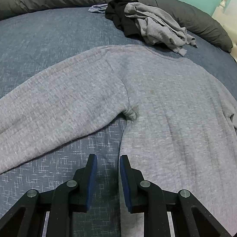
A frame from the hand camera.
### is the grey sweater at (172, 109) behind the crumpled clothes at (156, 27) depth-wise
Nope.

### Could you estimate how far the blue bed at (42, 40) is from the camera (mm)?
About 308 mm.

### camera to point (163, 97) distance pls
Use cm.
About 30.2 cm.

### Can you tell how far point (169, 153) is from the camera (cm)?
About 23.5 cm.

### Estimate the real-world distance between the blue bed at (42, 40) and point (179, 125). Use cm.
About 44.4 cm.

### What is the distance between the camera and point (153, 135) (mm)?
About 241 mm.

